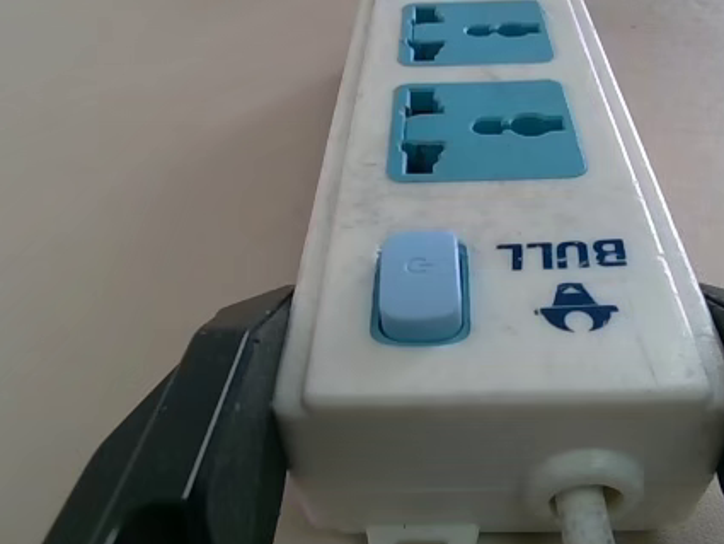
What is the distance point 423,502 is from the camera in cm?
9.1

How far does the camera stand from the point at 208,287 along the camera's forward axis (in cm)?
14.7

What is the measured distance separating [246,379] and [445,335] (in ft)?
0.08

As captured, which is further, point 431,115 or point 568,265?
point 431,115

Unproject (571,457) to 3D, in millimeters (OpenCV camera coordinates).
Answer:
(26, 23, 81)

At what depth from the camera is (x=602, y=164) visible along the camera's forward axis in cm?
10.5

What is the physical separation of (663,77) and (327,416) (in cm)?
15.9

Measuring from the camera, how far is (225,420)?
69mm

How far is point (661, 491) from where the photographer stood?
8.5 cm

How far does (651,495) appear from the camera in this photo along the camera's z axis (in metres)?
0.09

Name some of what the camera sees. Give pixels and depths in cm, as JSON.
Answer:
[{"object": "light-blue switch", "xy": [418, 287], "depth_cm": 8.6}]

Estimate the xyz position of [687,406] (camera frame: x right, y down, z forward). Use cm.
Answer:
(3.7, 1.5, 7.3)

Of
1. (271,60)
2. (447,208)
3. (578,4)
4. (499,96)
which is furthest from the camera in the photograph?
(271,60)

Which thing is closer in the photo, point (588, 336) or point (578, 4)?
point (588, 336)

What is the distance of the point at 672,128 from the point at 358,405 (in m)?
0.13

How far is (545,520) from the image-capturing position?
0.09 metres

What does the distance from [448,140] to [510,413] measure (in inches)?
2.12

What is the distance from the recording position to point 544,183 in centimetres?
10.3
